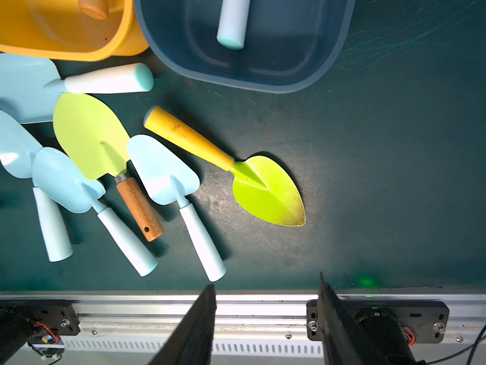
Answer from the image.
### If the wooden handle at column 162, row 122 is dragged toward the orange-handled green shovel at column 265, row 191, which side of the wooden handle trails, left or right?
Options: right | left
left

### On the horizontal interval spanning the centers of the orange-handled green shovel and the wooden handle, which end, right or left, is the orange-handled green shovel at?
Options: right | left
right

